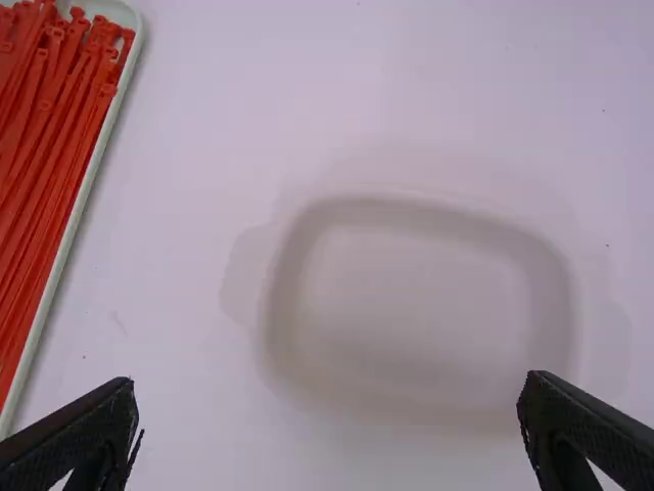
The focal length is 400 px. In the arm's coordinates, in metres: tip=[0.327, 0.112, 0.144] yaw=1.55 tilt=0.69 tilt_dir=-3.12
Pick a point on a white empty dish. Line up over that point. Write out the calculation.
White empty dish: pixel (414, 301)
Where the gripper would land: (341, 365)
Gap right in the image ≈ 0.050 m
Gap up in the image ≈ 0.042 m
Image right, in the arm's axes = (cos(yaw), sin(yaw)) = (cos(1.55), sin(1.55)) = (0.021, 1.000)
Image up, in the arm's axes = (-sin(yaw), cos(yaw)) = (-1.000, 0.021)
Move = gap right * image right + gap up * image up = 0.050 * (0.021, 1.000) + 0.042 * (-1.000, 0.021) = (-0.041, 0.051) m
New position = tip + move = (0.327, 0.112) + (-0.041, 0.051) = (0.286, 0.163) m
Distance to move = sqrt((-0.041)^2 + 0.051^2) = 0.065 m
Lined up to begin with (within 0.02 m)? 0.065 >= 0.02, so no
